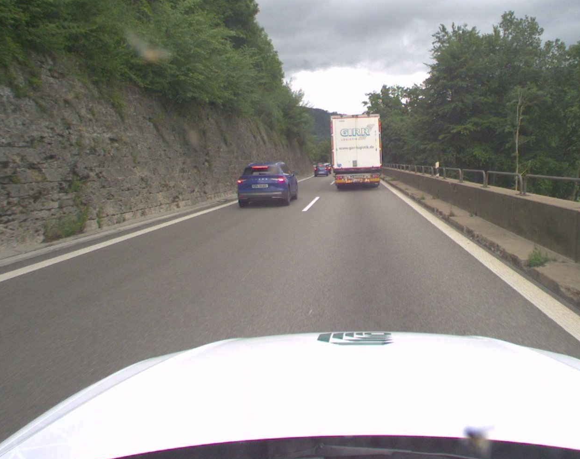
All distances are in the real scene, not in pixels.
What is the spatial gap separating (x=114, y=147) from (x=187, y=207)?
14.5 ft

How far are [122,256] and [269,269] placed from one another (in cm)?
282

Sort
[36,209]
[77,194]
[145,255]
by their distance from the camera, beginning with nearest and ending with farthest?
[145,255] → [36,209] → [77,194]

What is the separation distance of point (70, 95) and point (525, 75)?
163ft

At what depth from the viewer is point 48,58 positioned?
11.5 m

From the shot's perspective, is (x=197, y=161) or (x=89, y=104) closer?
(x=89, y=104)

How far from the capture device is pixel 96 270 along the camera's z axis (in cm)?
728

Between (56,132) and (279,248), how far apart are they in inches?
256

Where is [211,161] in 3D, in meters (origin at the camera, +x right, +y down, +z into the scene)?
(-3.58, -3.25, 21.79)

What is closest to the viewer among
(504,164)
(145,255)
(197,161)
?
(145,255)

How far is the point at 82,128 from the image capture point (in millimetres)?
12179

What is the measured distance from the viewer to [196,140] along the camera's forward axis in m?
20.5

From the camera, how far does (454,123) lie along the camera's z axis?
57295 mm

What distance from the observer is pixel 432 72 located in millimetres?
51344

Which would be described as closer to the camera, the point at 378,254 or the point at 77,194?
the point at 378,254

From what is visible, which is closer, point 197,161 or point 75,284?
point 75,284

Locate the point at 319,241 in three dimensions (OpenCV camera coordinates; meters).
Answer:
(0.63, 0.20, 8.81)

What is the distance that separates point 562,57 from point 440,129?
1541 centimetres

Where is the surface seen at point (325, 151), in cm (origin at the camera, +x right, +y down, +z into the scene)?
(190, -390, 2236)

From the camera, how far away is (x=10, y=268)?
7728mm

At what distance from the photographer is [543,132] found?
47253 mm

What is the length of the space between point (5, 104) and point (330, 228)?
723cm

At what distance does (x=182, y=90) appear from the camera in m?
18.1
